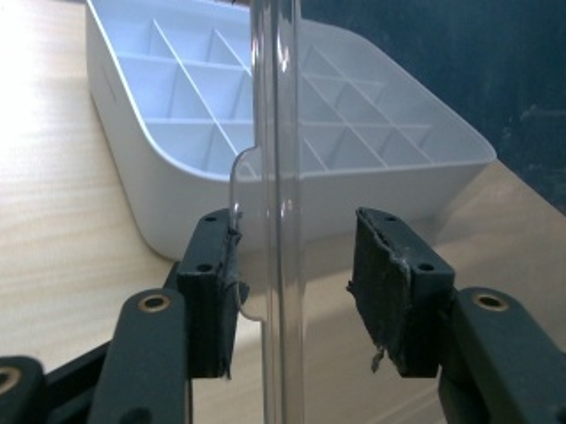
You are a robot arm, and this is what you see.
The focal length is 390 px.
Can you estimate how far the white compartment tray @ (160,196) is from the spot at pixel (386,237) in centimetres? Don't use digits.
fourteen centimetres
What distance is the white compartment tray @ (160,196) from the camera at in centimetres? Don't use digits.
twenty centimetres
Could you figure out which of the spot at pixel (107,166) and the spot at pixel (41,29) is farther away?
the spot at pixel (41,29)
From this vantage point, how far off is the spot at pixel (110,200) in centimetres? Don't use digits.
twenty-five centimetres
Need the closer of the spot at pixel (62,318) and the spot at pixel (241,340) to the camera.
the spot at pixel (62,318)
